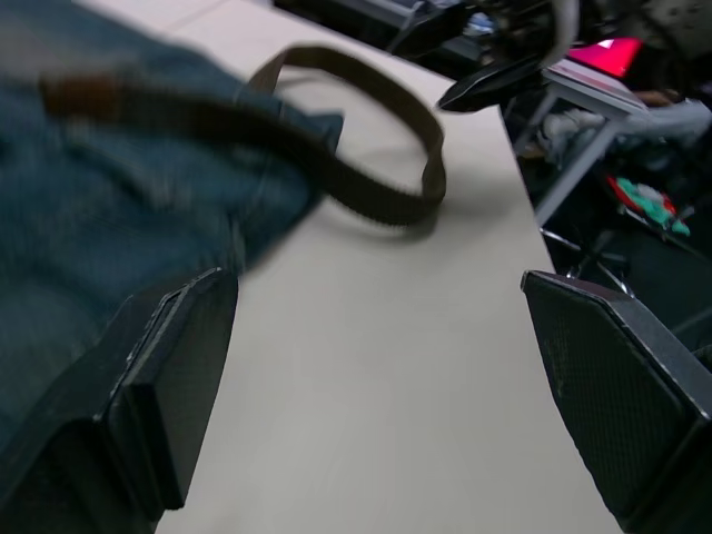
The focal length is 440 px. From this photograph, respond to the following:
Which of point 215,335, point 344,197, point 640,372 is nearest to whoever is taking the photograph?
point 640,372

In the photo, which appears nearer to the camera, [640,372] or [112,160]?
[640,372]

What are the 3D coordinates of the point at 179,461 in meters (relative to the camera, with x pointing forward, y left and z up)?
(0.066, 0.027, -0.030)

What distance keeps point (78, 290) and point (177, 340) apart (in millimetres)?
148

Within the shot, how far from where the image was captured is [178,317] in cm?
6.8

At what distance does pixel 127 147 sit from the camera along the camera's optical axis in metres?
0.249

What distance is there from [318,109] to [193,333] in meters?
0.387

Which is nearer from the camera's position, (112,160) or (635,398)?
(635,398)

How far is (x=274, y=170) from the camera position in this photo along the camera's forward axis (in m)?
0.280

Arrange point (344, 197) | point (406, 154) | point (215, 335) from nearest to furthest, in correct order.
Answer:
point (215, 335) → point (344, 197) → point (406, 154)

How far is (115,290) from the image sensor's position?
0.187 meters

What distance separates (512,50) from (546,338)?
0.950 ft

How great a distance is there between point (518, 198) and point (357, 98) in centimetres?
20.1

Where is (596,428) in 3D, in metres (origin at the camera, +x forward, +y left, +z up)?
(0.073, -0.041, -0.028)

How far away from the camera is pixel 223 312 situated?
0.297 ft

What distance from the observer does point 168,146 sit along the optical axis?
26.3 cm

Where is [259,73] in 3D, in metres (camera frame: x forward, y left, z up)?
(0.395, 0.086, 0.172)

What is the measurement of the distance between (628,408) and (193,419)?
0.224ft

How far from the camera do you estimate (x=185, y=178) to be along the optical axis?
9.63 inches

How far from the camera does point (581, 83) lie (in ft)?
3.356

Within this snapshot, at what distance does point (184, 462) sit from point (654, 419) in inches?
2.76

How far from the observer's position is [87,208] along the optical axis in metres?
0.212

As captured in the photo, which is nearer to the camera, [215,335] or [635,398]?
[635,398]
